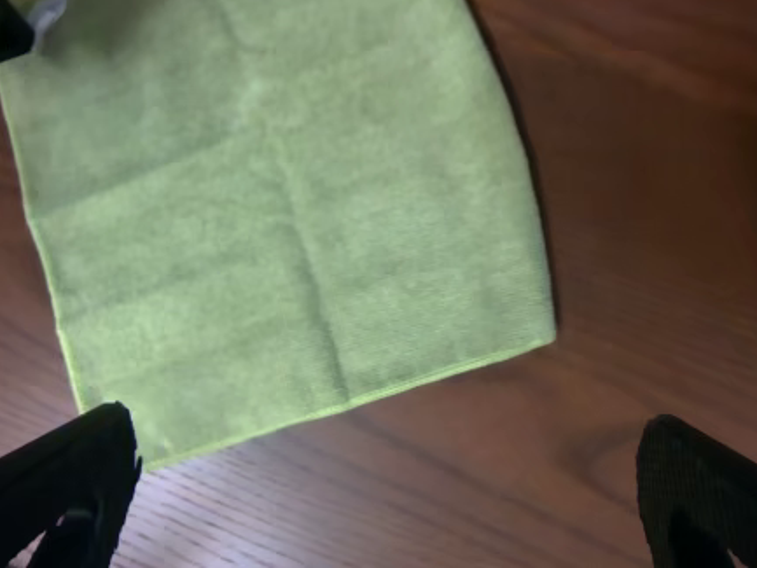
- the cloth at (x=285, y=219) left-right relation to gripper: Left.
- end effector approach offset of the cloth: 23.5 cm.
